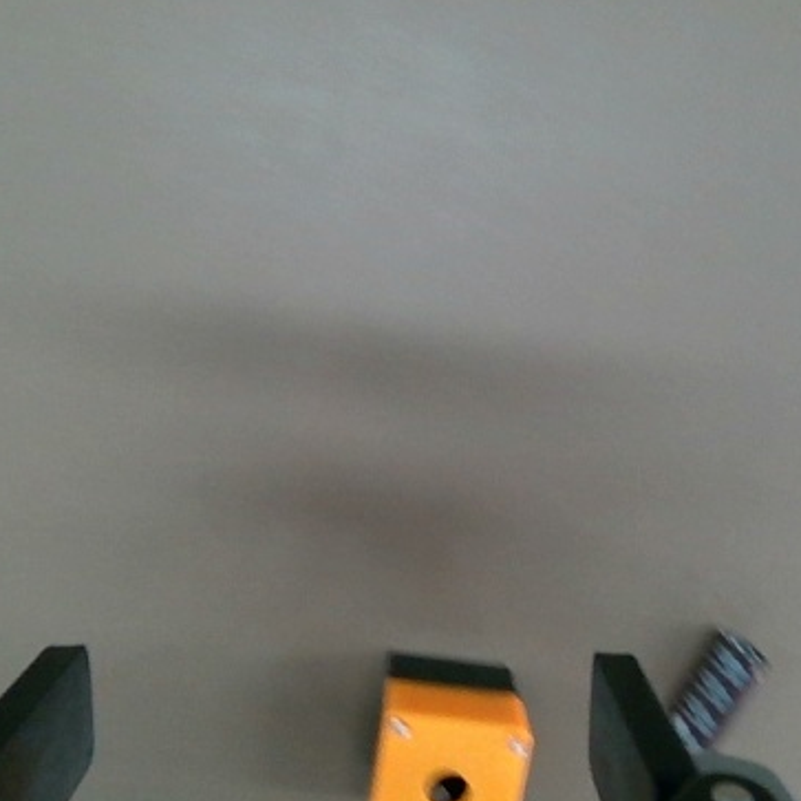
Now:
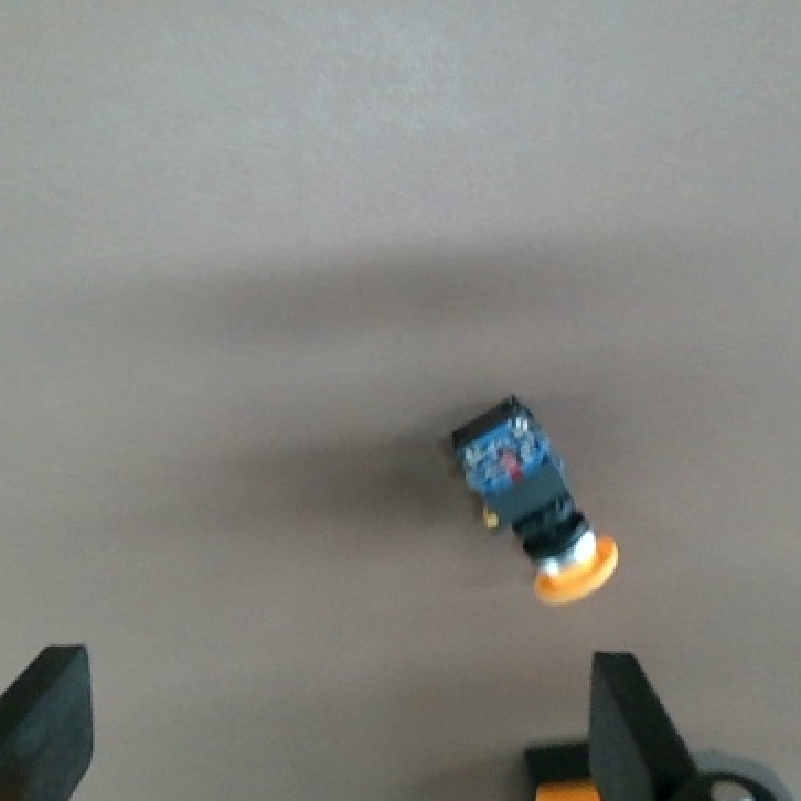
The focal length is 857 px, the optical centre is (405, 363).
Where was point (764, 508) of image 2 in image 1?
[626, 502]
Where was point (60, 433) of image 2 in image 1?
[93, 299]
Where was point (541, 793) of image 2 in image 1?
[398, 684]
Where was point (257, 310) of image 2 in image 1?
[274, 242]
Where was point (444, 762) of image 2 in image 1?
[325, 648]
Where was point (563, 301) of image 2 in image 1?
[510, 298]
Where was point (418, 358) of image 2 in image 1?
[388, 313]
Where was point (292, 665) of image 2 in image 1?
[224, 535]
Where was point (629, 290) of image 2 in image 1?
[563, 303]
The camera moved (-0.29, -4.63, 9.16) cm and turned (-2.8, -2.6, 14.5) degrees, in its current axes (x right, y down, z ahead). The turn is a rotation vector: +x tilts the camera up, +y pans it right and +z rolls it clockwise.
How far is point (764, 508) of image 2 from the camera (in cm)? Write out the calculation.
In image 1: (626, 502)
Lens distortion: small
Corrected for the turn = (626, 502) rotated by (2.8, 2.6, -14.5) degrees = (689, 396)
Parallax in y = 396 − 508 = -112 px
Pixels from centre = 396 − 363 = 33 px
Depth = (focal length × move down − pixels from centre × move ahead) / parallax = (857 × (-4.63) − 33 × 9.16) / (-112) = (-3967.91 − 302.28) / (-112) = -4270.19 / (-112) = 38.1 cm
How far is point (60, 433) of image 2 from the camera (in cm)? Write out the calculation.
In image 1: (93, 299)
Lens distortion: small
Corrected for the turn = (93, 299) rotated by (2.8, 2.6, -14.5) degrees = (124, 333)
Parallax in y = 333 − 433 = -100 px
Pixels from centre = 333 − 363 = -30 px
Depth = (focal length × move down − pixels from centre × move ahead) / parallax = (857 × (-4.63) − (-30) × 9.16) / (-100) = (-3967.91 − (-274.8)) / (-100) = -3693.11 / (-100) = 36.9 cm
